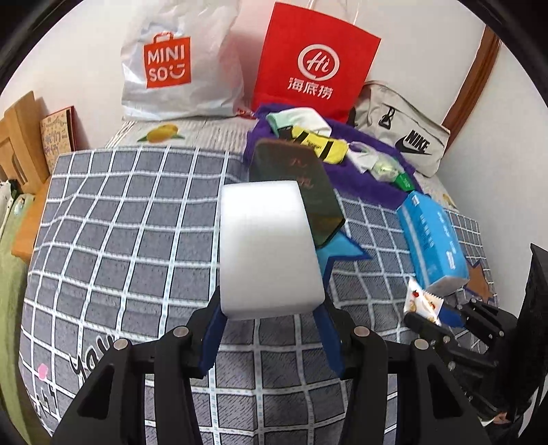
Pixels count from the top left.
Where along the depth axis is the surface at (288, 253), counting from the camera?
about 0.106m
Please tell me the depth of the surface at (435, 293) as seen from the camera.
about 0.234m
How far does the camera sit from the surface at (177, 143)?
about 0.293m
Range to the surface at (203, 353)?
about 0.070m
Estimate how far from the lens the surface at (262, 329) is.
about 0.170m
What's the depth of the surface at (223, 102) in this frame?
about 0.332m
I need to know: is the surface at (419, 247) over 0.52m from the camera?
no
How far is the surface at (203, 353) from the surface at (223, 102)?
about 0.405m
